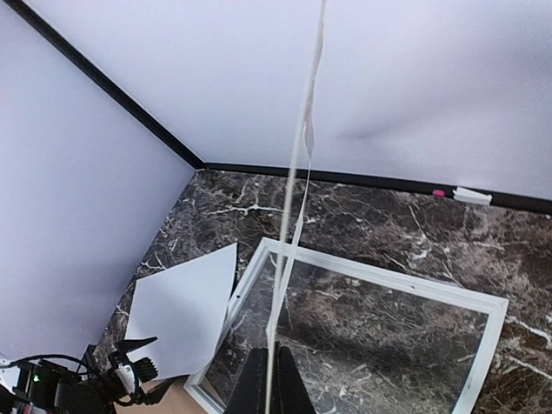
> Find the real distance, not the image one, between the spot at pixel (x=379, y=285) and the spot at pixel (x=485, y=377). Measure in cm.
20.3
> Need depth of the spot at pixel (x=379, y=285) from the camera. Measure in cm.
40.8
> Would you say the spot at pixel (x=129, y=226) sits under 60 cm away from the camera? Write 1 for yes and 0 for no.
0
